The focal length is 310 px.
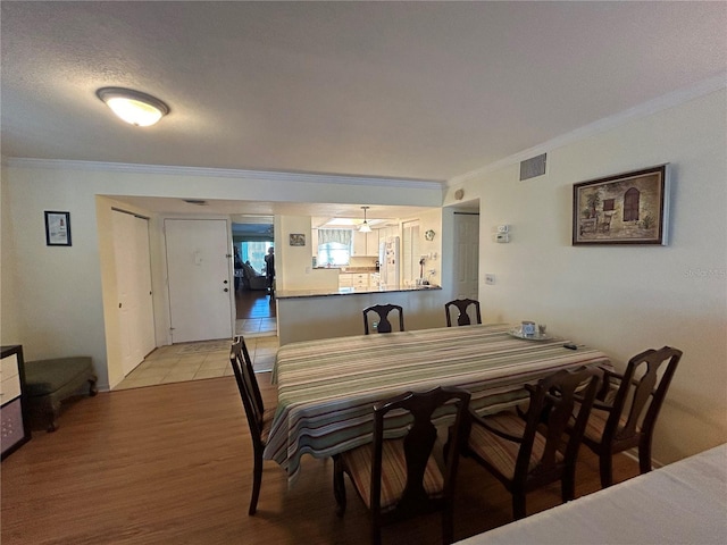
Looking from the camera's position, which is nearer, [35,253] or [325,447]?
[325,447]

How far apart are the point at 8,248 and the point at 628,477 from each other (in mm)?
5322

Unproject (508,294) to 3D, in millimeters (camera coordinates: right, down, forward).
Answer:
(1533, 234, 3242)

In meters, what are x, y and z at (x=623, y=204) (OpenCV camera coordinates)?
(1.79, -0.47, 2.12)

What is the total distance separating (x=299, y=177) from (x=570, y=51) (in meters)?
2.82

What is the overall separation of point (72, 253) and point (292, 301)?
223 cm

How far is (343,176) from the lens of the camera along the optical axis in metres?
3.76

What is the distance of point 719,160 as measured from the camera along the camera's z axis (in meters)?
1.69

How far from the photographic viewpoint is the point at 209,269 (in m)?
4.93

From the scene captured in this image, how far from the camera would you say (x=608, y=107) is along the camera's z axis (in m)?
2.03

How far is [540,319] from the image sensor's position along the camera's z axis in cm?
286

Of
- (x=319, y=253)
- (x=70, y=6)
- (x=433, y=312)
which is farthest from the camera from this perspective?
(x=319, y=253)

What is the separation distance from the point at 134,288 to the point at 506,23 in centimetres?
468

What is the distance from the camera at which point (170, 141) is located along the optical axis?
2.51 meters

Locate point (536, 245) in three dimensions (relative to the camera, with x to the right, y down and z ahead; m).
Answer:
(1.62, -0.25, 2.87)

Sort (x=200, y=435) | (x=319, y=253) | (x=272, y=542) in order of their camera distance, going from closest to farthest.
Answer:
(x=272, y=542)
(x=200, y=435)
(x=319, y=253)

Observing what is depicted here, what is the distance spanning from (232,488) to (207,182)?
2906 millimetres

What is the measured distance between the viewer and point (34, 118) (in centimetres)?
203

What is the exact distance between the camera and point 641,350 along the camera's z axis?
2086 mm

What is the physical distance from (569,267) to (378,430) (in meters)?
2.24

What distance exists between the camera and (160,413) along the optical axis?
2.81 meters

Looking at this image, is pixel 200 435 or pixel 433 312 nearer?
pixel 200 435

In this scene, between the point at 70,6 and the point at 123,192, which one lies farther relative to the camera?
the point at 123,192
